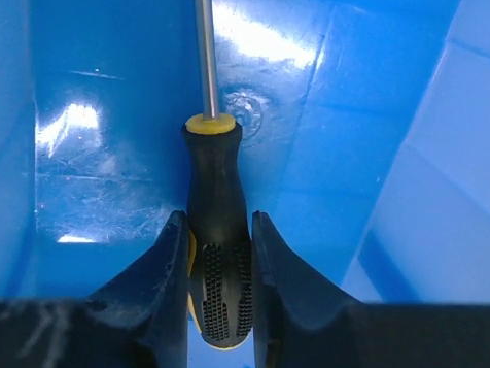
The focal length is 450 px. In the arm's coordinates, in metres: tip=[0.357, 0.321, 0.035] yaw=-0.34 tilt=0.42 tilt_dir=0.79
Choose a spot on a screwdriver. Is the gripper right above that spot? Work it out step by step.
Screwdriver: pixel (215, 174)
Spot straight below the gripper: (224, 221)
Gap right in the picture ≈ -0.003 m
Gap up in the picture ≈ 0.019 m
Picture right, in the arm's axes = (cos(yaw), sin(yaw)) = (cos(-0.34), sin(-0.34)) = (0.943, -0.333)
Picture up, in the arm's axes = (-sin(yaw), cos(yaw)) = (0.333, 0.943)
Move = gap right × picture right + gap up × picture up = -0.003 × (0.943, -0.333) + 0.019 × (0.333, 0.943) = (0.003, 0.019) m
New position = tip + move = (0.357, 0.321) + (0.003, 0.019) = (0.360, 0.340) m
Distance to move = √(0.003² + 0.019²) = 0.019 m
Lined up (within 0.02 m)? 0.019 < 0.02, so yes
